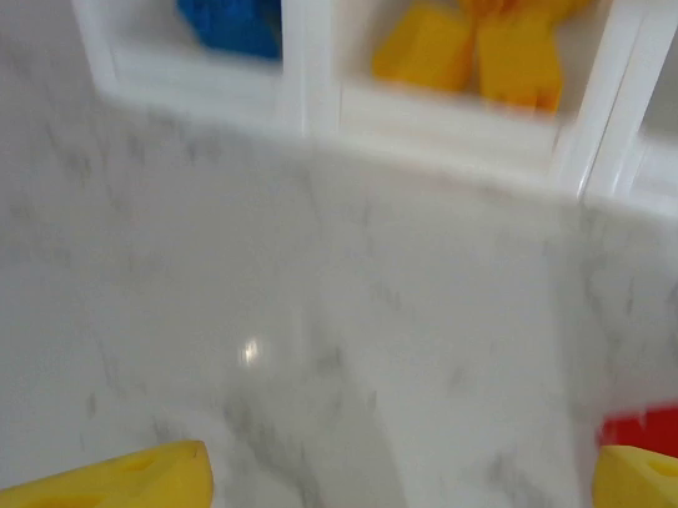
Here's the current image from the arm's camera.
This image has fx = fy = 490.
Q1. To pick up the yellow brick near column 428, row 51, how wide is it across?
A1. 4.0 cm

Q2. Estimate the distance between the camera and the yellow brick near column 428, row 51.
A2. 21.8 cm

